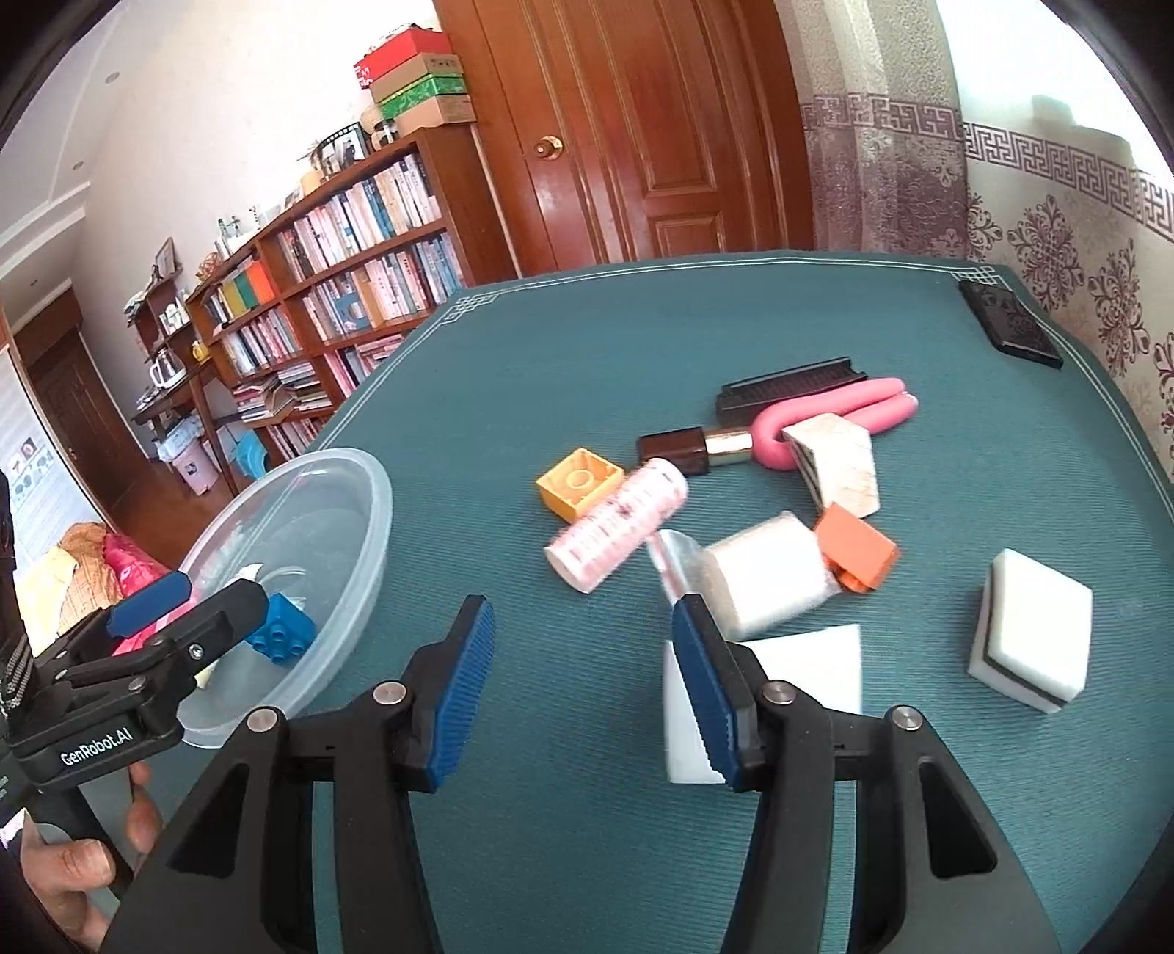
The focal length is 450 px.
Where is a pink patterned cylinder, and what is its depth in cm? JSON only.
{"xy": [617, 533], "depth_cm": 19.4}
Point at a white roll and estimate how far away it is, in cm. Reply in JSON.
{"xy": [771, 573], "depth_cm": 14.4}
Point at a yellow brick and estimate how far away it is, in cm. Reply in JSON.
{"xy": [578, 483], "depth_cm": 22.9}
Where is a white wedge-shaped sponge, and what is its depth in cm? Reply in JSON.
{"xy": [800, 668], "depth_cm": 11.2}
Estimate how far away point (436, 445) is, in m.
0.325
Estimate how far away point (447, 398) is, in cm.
37.5
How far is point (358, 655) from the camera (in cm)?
20.2
